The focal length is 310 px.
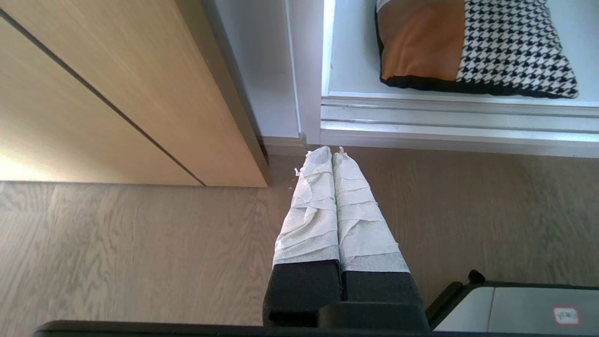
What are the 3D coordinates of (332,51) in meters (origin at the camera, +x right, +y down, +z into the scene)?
(0.083, -0.328, 0.822)

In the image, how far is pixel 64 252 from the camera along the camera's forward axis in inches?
28.11

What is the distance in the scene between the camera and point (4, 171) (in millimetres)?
699

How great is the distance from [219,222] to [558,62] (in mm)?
826

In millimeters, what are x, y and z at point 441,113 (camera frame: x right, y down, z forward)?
(341, -147, 742)

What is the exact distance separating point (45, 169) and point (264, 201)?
0.488 m

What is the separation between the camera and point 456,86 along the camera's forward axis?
68.6cm

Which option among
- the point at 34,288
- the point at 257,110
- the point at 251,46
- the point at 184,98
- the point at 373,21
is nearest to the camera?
the point at 184,98

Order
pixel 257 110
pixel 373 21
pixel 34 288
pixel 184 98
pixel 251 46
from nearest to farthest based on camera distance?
pixel 184 98 → pixel 251 46 → pixel 257 110 → pixel 34 288 → pixel 373 21

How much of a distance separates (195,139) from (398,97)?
0.511 m

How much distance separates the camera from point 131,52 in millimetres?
301

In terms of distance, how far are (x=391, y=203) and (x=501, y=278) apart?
0.949 ft

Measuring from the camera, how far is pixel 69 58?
12.33 inches

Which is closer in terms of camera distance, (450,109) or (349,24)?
(450,109)

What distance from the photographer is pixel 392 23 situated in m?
0.693

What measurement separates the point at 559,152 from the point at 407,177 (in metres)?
0.383

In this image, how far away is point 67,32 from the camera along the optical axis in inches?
11.01

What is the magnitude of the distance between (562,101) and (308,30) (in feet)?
2.276

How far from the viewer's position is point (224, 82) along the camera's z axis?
0.373 metres

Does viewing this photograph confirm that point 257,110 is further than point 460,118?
No

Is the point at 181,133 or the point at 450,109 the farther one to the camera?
the point at 450,109

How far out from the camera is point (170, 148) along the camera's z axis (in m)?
0.525

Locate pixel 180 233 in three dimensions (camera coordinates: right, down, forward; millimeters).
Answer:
(-287, 142, 721)
